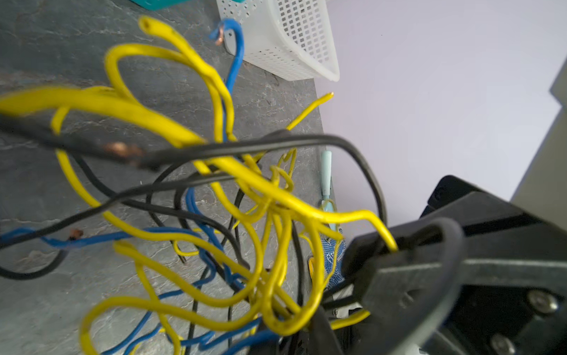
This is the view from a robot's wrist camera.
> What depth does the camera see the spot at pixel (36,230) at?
Roughly 0.157 m from the viewpoint.
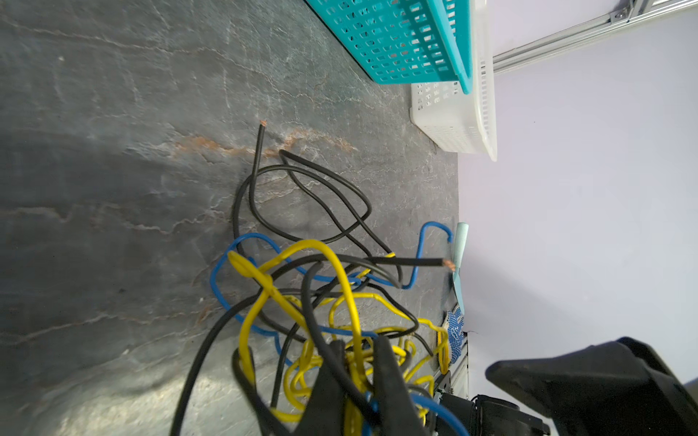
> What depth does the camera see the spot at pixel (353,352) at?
Roughly 0.089 m from the viewpoint.
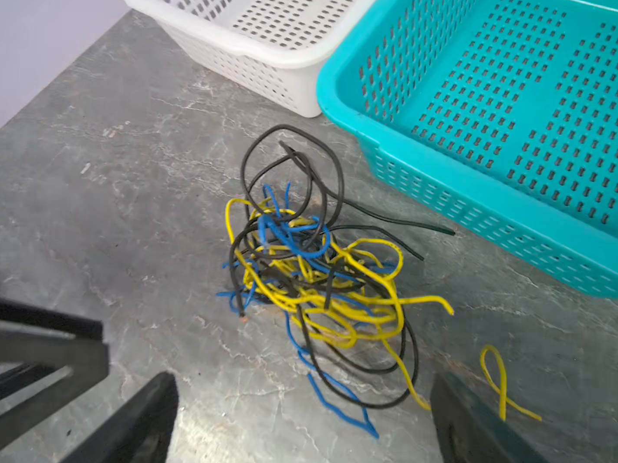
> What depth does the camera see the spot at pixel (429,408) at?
Roughly 0.210 m from the viewpoint.
